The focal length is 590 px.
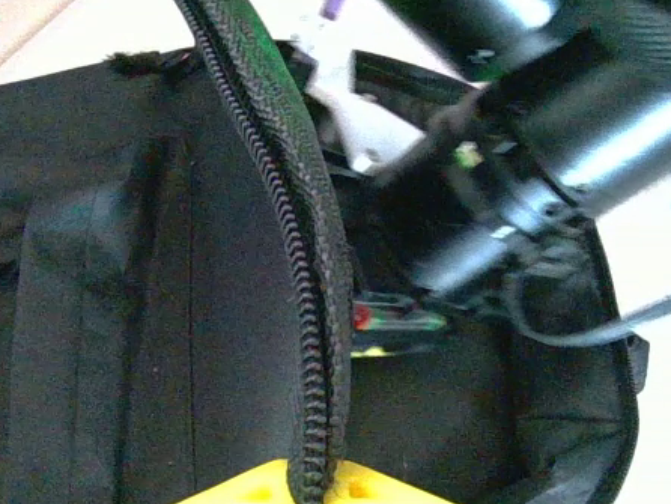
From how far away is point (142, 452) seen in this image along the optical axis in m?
0.273

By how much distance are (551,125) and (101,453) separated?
238 mm

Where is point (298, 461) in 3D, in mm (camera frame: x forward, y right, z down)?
(78, -5, 28)

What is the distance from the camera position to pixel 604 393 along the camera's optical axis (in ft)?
0.790

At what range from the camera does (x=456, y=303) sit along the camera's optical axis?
207mm

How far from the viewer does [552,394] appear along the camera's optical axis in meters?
0.254

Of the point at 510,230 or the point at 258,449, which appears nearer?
the point at 510,230

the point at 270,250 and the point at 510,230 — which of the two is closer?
the point at 510,230

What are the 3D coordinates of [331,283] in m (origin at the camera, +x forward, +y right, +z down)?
(0.084, -0.001, 0.005)

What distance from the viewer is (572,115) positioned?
0.511 feet

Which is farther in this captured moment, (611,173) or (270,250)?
(270,250)

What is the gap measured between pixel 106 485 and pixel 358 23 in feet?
1.083

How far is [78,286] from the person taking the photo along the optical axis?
0.298 m

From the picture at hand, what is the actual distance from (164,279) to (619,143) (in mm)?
227

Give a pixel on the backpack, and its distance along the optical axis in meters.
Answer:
[48,291], 0.295 meters

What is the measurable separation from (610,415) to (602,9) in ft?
0.542

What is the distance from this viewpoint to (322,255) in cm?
8.4

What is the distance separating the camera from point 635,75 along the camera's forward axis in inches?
5.68
